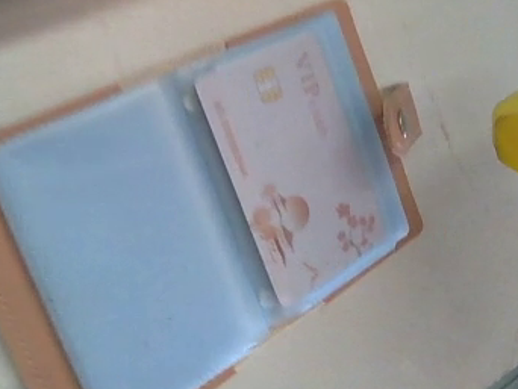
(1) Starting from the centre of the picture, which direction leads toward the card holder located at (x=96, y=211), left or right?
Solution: Left
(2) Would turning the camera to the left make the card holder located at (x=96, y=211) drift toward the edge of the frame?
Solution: No
